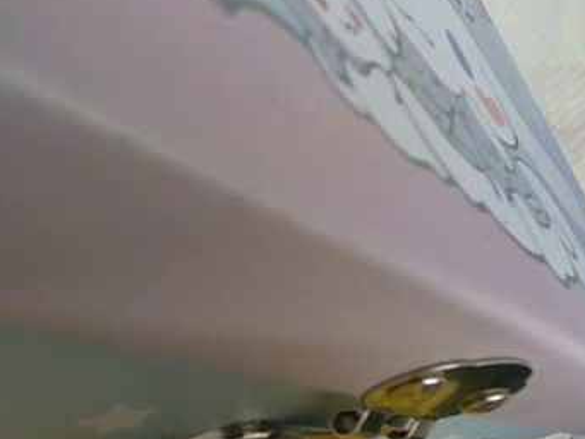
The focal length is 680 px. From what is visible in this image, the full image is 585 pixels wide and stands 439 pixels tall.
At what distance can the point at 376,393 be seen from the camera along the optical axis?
0.068 metres

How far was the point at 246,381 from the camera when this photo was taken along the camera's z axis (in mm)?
59

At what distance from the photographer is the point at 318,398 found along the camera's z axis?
0.066 m

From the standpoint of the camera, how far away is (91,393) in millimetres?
53

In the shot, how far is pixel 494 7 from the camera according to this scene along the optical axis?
36.2cm

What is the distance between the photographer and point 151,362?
51 millimetres

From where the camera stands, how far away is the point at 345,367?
62 millimetres

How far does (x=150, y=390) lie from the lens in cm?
5.5
